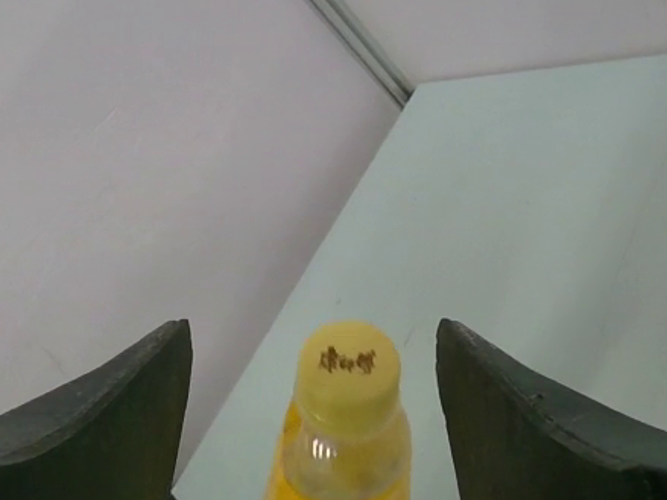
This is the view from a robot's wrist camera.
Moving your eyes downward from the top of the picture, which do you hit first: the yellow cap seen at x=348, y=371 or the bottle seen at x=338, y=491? The yellow cap
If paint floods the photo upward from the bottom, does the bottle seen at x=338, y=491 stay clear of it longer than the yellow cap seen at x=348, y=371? No
